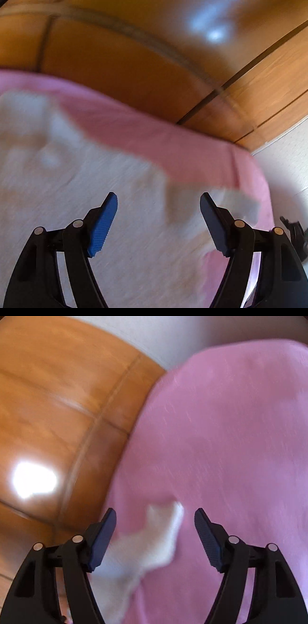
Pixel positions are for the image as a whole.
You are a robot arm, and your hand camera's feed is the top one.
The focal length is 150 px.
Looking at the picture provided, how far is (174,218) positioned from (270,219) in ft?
2.276

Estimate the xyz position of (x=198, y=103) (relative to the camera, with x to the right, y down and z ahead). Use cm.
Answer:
(12.2, -14.0, 37.5)

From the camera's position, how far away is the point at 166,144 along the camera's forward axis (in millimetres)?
282

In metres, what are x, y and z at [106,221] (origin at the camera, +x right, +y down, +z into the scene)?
(-0.033, 0.047, 0.091)

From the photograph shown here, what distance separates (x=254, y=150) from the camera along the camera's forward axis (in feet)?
2.729

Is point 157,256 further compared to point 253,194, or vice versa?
point 253,194

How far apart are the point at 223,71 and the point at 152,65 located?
0.173 m

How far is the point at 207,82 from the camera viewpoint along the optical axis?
0.310 m

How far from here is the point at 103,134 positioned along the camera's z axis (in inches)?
8.10

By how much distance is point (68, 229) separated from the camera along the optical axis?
0.208 feet

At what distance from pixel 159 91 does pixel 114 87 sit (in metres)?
0.103

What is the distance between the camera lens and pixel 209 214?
3.57 inches

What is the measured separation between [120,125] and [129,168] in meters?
0.085

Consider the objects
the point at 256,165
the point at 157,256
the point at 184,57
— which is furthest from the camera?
the point at 256,165

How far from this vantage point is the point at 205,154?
0.362 meters

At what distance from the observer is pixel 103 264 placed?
0.362ft

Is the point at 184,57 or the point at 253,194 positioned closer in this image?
the point at 184,57
